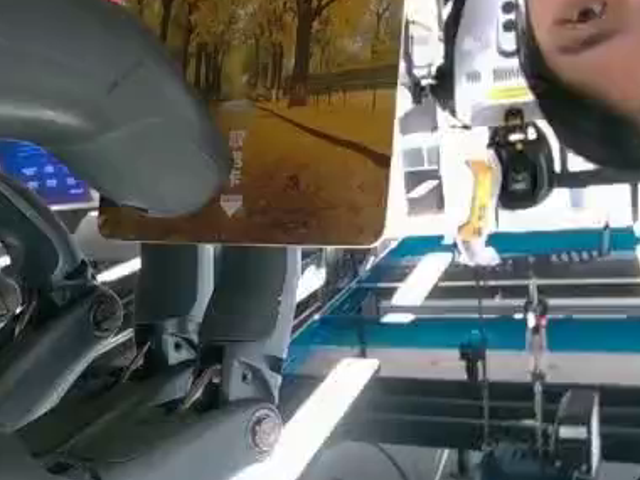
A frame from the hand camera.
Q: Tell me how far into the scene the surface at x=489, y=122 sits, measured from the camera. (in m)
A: 1.943
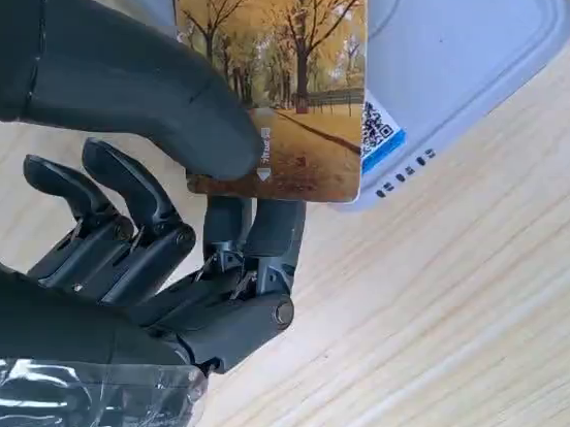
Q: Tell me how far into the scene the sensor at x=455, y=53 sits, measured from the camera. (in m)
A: 0.142
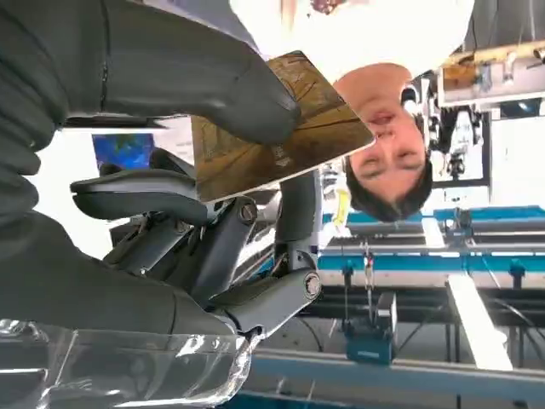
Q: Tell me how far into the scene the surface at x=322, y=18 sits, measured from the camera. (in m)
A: 0.679
